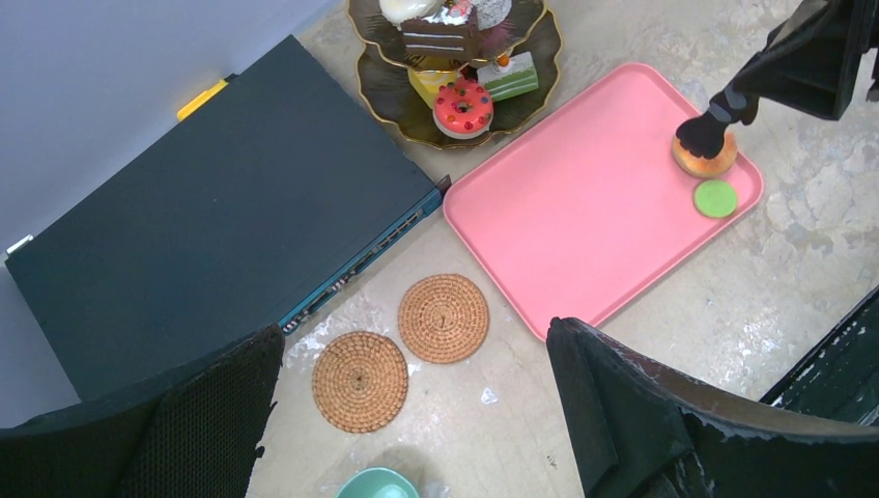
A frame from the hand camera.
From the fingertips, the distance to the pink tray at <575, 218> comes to 15.4in.
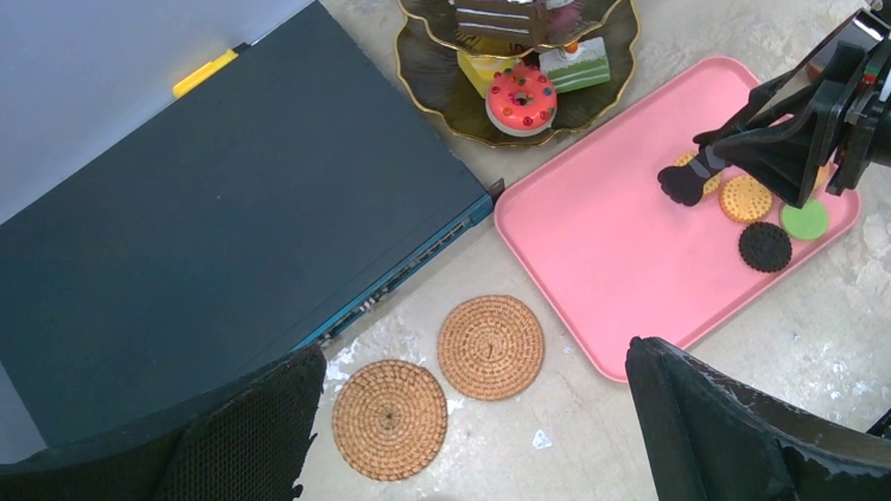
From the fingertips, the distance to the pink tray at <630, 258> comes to 14.4in.
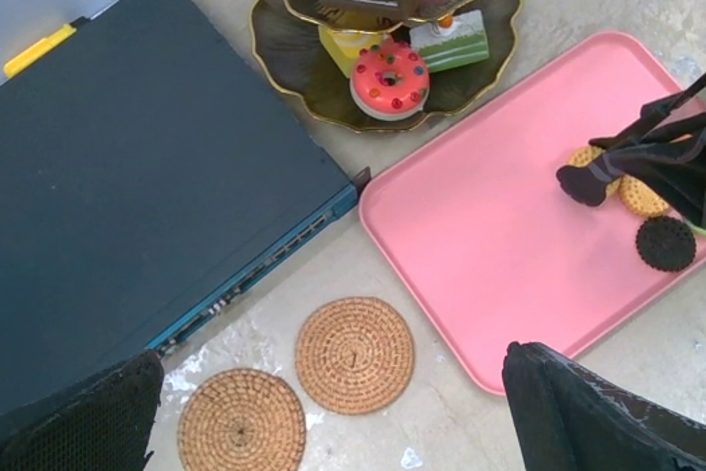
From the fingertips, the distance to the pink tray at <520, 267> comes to 14.6in.
